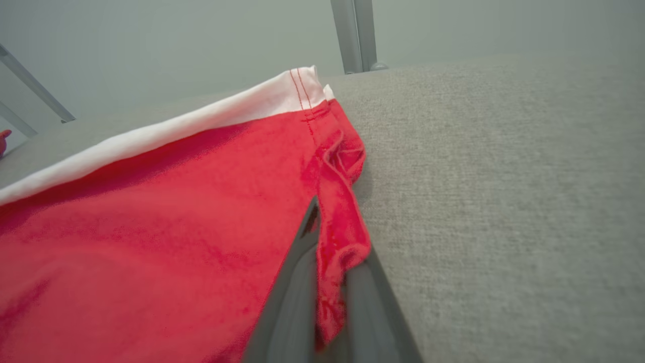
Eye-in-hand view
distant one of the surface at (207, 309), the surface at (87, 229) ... the surface at (87, 229)
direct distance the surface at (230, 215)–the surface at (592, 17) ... 60.0 cm
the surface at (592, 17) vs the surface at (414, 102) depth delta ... 20.2 cm
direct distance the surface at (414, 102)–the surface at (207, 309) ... 16.0 cm
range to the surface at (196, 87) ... 63.3 cm
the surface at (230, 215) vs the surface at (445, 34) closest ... the surface at (230, 215)
